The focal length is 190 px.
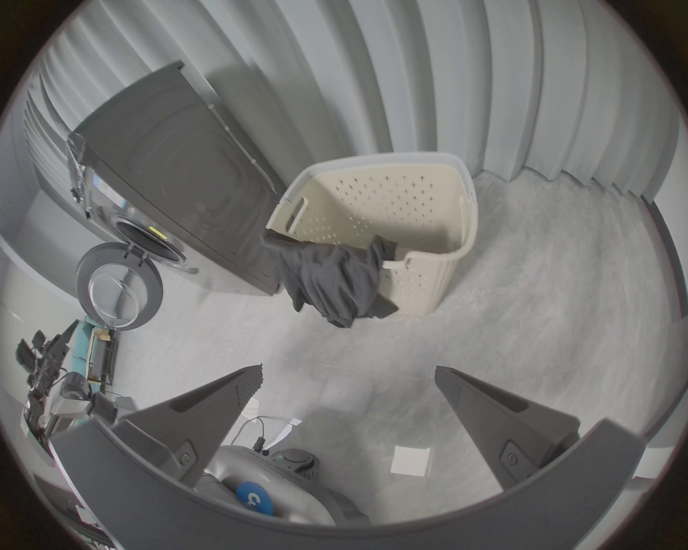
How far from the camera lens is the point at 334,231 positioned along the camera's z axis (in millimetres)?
583

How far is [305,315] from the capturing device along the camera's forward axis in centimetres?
65.1

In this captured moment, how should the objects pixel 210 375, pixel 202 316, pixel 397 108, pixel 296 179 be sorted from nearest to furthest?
pixel 296 179, pixel 397 108, pixel 210 375, pixel 202 316

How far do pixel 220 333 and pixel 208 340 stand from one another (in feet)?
0.326

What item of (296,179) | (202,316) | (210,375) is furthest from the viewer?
(202,316)

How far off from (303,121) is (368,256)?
0.644 metres

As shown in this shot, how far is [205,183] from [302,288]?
430 mm

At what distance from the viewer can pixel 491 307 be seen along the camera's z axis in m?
0.451

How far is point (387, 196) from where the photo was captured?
0.451 meters

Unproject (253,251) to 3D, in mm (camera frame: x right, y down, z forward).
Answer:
(-321, -79, 615)

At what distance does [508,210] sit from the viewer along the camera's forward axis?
1.812 feet

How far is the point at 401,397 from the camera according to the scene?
0.435 meters

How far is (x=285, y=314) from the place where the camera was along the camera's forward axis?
0.685 meters

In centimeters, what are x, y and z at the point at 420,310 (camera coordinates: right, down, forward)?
(19.5, 9.2, 45.1)

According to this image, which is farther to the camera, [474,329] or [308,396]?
[308,396]

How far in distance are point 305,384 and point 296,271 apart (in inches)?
16.29

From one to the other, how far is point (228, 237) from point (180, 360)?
35.39 inches

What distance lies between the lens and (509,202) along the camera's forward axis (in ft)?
1.851

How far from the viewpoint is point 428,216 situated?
45.7 centimetres

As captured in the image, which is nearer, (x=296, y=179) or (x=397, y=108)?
(x=296, y=179)

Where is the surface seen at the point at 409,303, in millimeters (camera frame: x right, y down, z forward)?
(155, 70, 427)

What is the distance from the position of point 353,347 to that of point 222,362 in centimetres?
61.0
